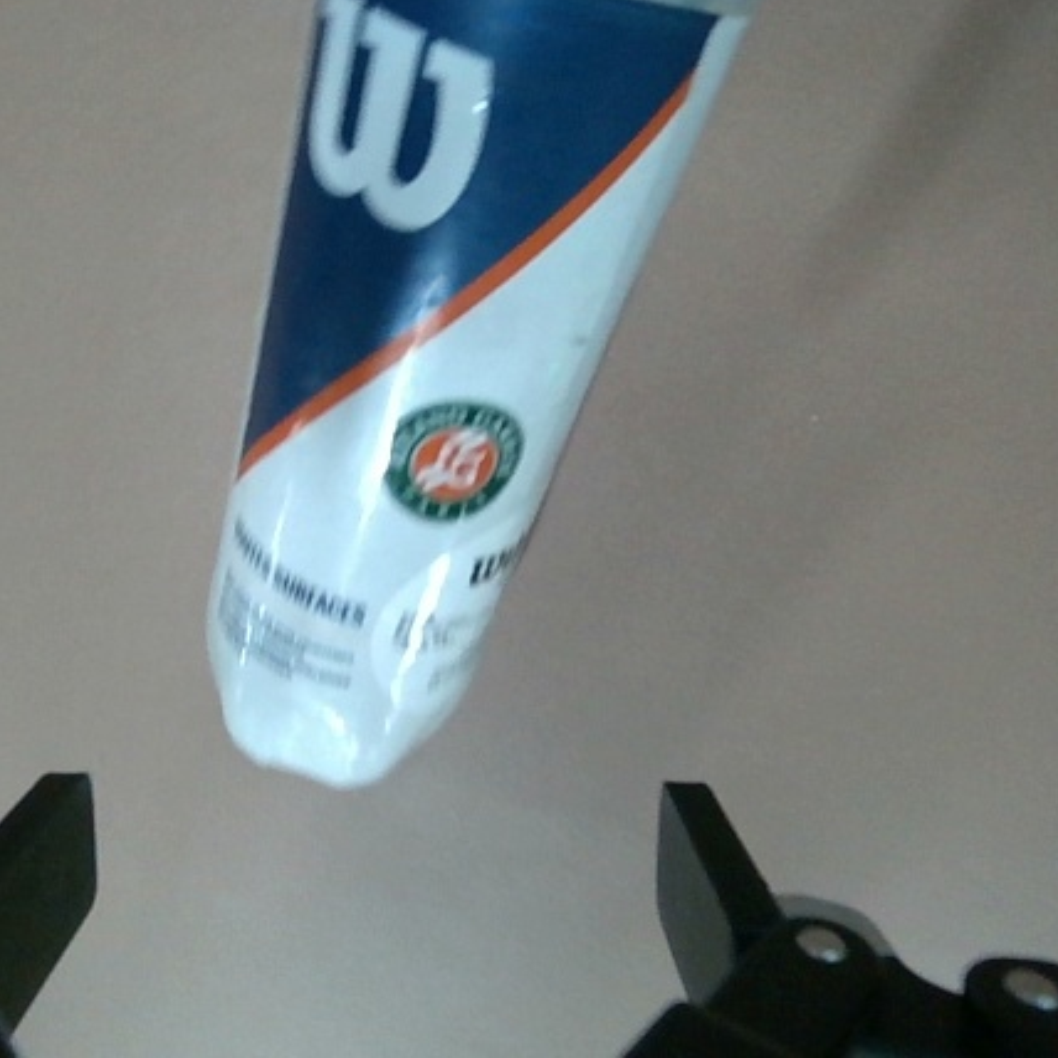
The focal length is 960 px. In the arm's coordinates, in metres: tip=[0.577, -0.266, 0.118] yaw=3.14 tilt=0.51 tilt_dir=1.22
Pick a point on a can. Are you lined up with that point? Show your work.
Can: at (525, 30)
Where the gripper would land: (437, 617)
Offset right in the picture ≈ 0.017 m
Offset up in the picture ≈ 0.120 m
Picture right, in the arm's axes = (cos(yaw), sin(yaw)) = (cos(3.14), sin(3.14)) = (-1.000, 0.002)
Picture up, in the arm's axes = (-sin(yaw), cos(yaw)) = (-0.002, -1.000)
Move = offset right * picture right + offset up * picture up = 0.017 * (-1.000, 0.002) + 0.120 * (-0.002, -1.000) = (-0.017, -0.120) m
New position = tip + move = (0.577, -0.266) + (-0.017, -0.120) = (0.560, -0.386) m
Length of the move = sqrt((-0.017)^2 + (-0.120)^2) = 0.121 m
Lined up (within 0.02 m)? 0.121 >= 0.02, so no
